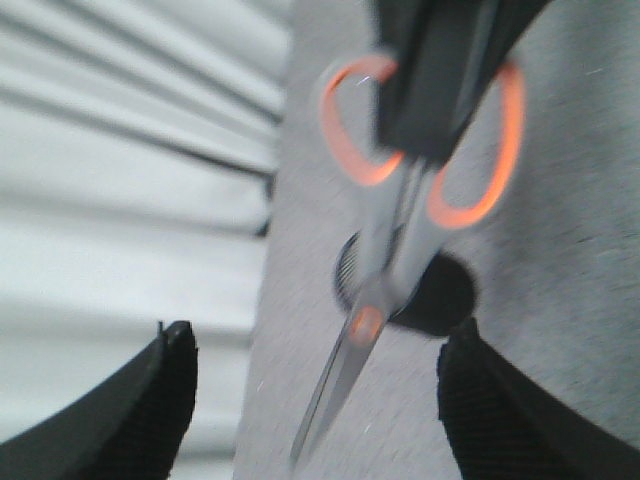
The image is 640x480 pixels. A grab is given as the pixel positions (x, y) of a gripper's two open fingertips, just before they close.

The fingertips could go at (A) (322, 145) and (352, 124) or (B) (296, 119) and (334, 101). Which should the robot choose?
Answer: A

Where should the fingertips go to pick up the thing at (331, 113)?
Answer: [[321, 143], [350, 93]]

